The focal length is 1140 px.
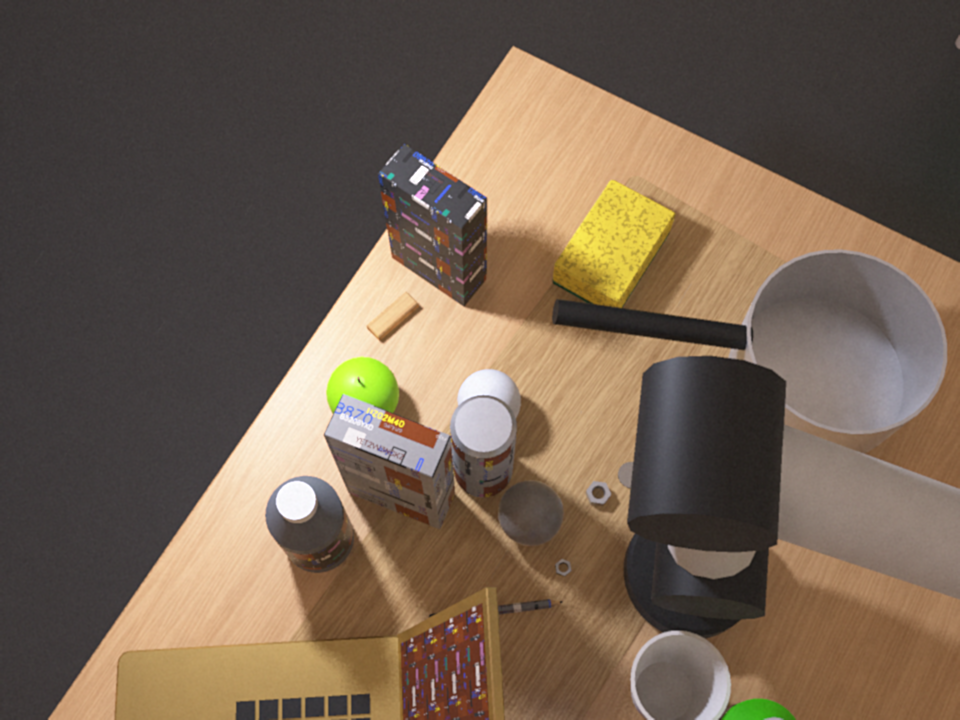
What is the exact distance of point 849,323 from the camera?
107.3 centimetres

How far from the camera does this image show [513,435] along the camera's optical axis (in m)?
0.900

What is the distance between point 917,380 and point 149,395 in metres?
1.191

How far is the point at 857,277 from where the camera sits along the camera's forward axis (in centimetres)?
103.0

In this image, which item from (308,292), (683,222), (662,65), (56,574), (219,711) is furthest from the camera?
(662,65)

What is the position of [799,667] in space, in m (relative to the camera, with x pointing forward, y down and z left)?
(0.964, 0.261, -0.271)

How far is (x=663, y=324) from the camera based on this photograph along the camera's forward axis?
0.959 m

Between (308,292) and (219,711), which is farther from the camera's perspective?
(308,292)

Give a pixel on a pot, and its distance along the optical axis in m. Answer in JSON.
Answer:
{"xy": [819, 341], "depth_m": 1.066}

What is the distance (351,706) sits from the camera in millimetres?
939

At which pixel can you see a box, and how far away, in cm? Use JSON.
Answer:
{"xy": [392, 460], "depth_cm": 84.7}

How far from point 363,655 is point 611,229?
0.447m

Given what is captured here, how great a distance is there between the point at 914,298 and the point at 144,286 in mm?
1262

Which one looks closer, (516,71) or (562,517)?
(562,517)

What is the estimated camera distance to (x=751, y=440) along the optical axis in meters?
0.640

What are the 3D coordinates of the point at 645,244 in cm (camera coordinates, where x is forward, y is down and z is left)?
(106.3, -10.8, -15.5)

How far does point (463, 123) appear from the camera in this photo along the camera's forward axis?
3.800 ft

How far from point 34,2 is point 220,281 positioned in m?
0.674

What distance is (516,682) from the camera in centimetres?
95.9
